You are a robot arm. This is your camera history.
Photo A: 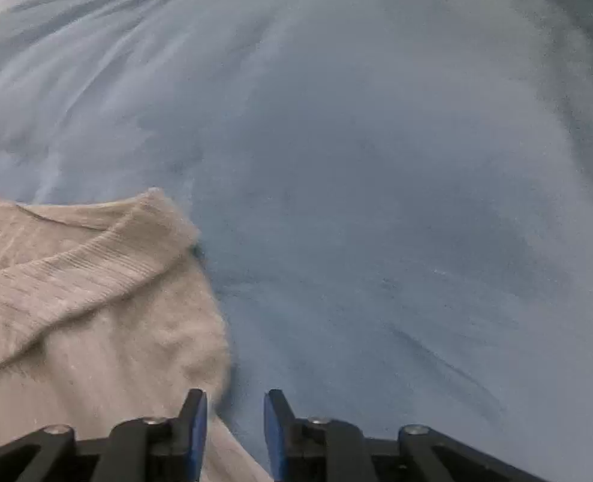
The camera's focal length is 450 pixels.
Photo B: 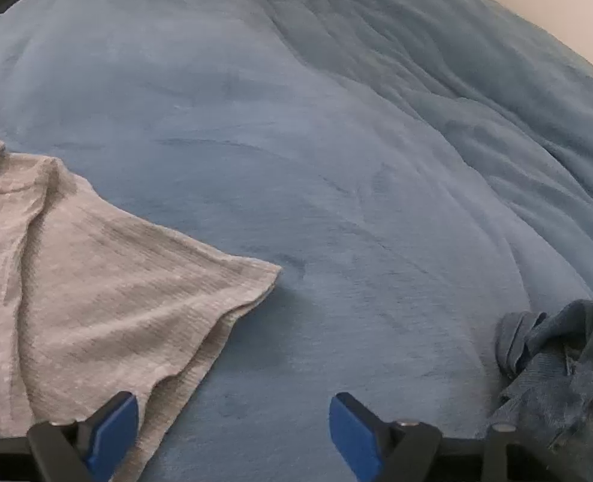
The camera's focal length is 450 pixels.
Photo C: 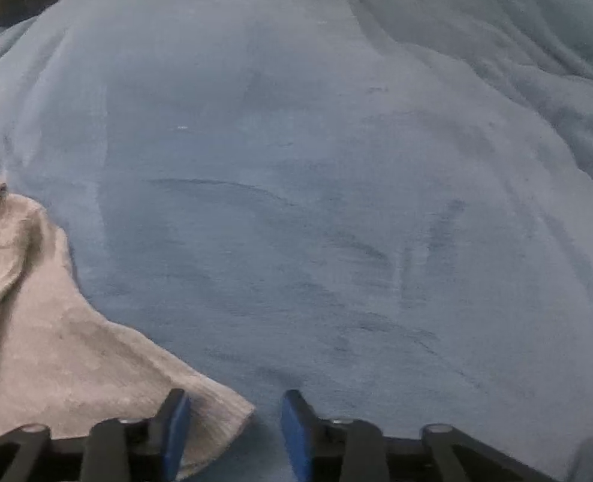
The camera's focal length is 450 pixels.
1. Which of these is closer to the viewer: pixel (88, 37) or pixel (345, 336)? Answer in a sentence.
In the comparison between pixel (88, 37) and pixel (345, 336), the closer to the camera is pixel (345, 336).
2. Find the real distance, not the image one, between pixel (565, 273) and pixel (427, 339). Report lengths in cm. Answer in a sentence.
Taking depth into account, pixel (565, 273) and pixel (427, 339) are 10.8 centimetres apart.
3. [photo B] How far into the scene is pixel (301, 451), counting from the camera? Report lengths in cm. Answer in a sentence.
Along the camera's viewing axis, pixel (301, 451) is 18.0 centimetres out.
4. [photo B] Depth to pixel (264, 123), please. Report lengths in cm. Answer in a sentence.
The distance from the camera to pixel (264, 123) comes out to 32.4 centimetres.
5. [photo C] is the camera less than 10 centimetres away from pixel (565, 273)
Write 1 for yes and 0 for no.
0
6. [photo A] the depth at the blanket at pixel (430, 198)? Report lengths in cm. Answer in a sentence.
The blanket at pixel (430, 198) lies at roughly 29.2 centimetres from the camera.
